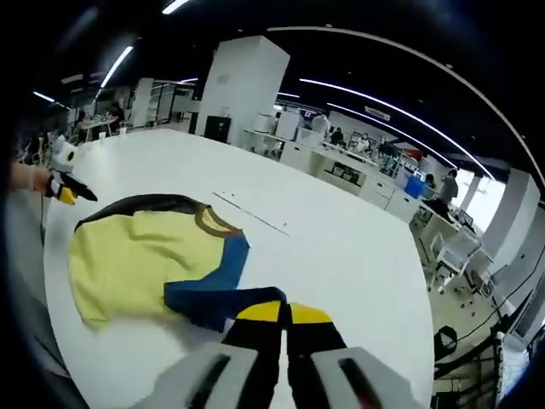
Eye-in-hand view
Which has the lower depth value, the surface at (251,118) or the surface at (199,340)?
surface at (199,340)
How far back from the lens is the surface at (246,128)? In meters, please. Number only.
2.69
Does the surface at (410,254) lie beyond 0.9 m of the camera?
No
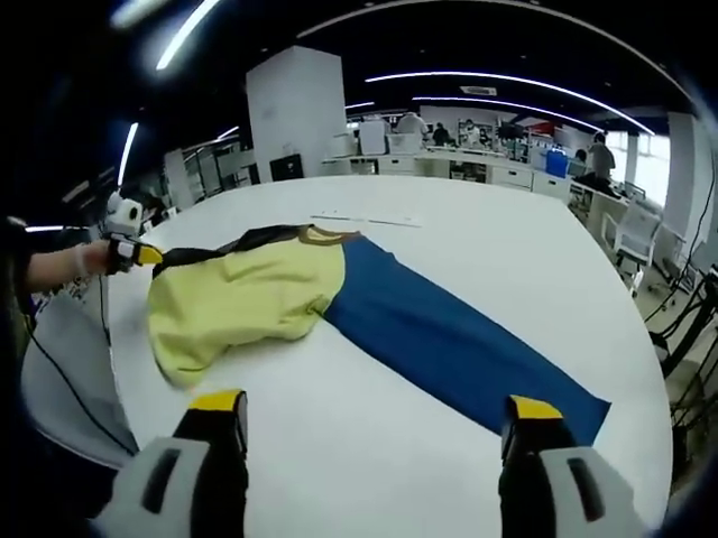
Which has the lower depth value, the surface at (269,438) or the surface at (503,253)?
surface at (269,438)
How far back from the lens is the surface at (486,425)? In meters, please. Number only.
0.14
Does the surface at (318,170) lie beyond 5.3 m of the camera?
No
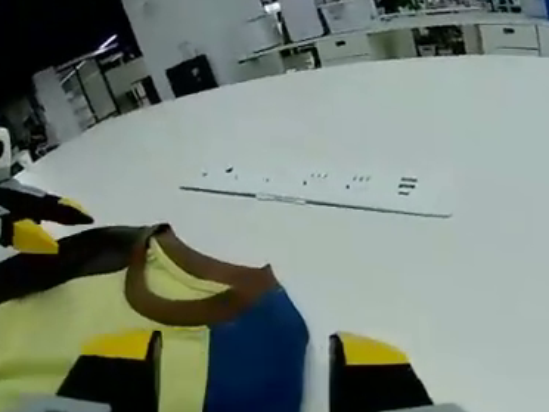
Which has the lower depth value, the surface at (351,330) or the surface at (254,56)?
surface at (351,330)
How far back from the lens is the surface at (447,208)? In meters, please. Number only.
0.20
Does the surface at (270,163) lie beyond 0.2 m of the camera?
Yes
